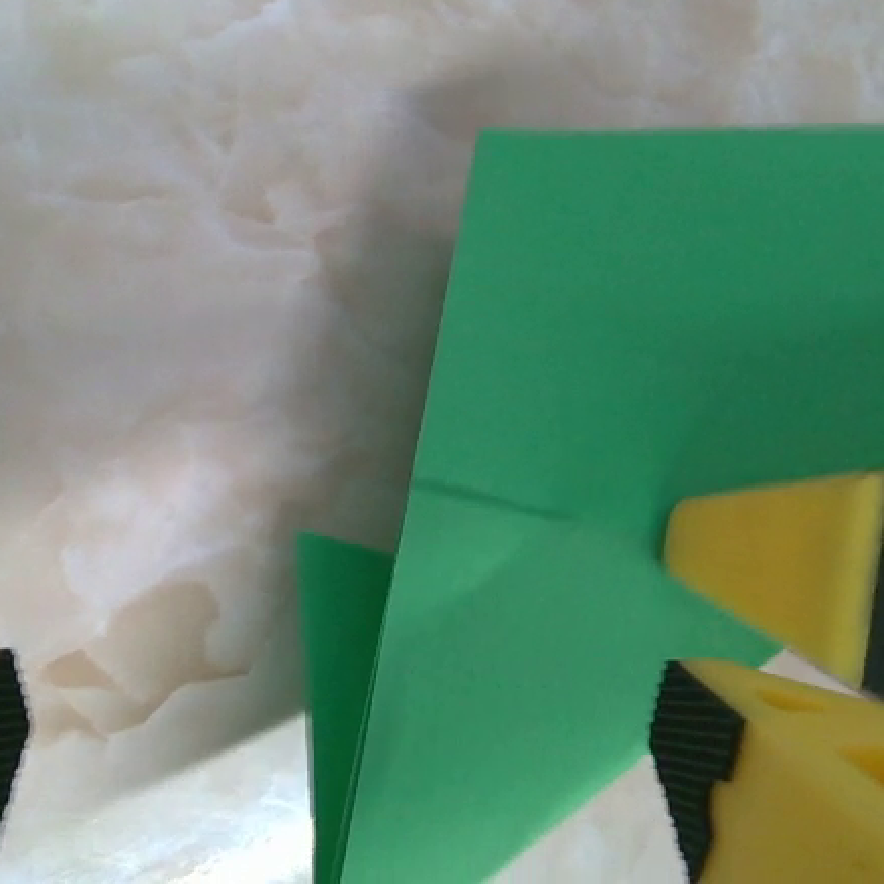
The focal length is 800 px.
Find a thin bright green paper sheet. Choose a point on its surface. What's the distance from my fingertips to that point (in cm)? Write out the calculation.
Where the fingertips would meet: pixel (339, 695), depth ≈ 9.4 cm
Thin bright green paper sheet: pixel (676, 318), depth ≈ 17.7 cm
Forward = object depth - fingertip depth = 17.7 - 9.4 = 8.3 cm
Right of the fingertips ≈ 7.6 cm
Down from the fingertips ≈ -5.4 cm
Total distance = √(forward² + right² + down²) = √(8.3² + 7.6² + (-5.4)²) = 12.5 cm
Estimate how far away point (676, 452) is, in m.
0.17
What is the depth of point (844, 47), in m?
0.38
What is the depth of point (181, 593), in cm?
18.1
